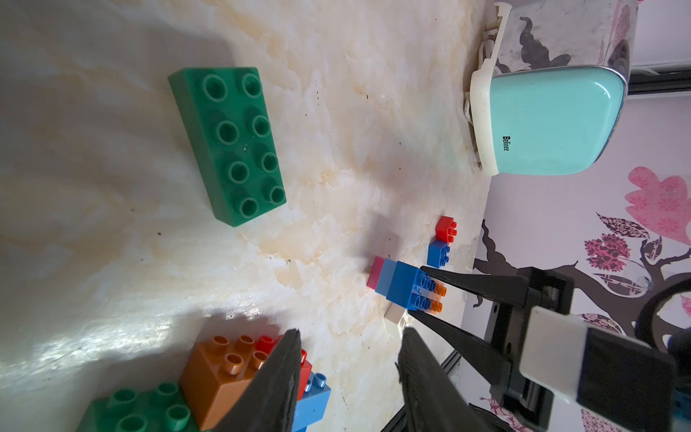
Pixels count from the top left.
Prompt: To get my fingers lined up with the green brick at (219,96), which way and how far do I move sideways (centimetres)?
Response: Just about 5.1 cm left.

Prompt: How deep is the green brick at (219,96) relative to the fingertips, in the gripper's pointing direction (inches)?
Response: Roughly 1.7 in ahead of the tips.

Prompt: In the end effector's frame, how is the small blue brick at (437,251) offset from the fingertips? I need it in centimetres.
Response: It's 13.7 cm right, 13.3 cm down and 23.8 cm forward in the gripper's frame.

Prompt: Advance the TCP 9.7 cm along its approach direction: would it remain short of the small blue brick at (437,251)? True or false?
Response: true

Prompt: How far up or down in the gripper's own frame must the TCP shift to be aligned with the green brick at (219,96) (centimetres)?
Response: The up/down move of the end effector in its own frame that lines it up with the green brick at (219,96) is 8.1 cm up.

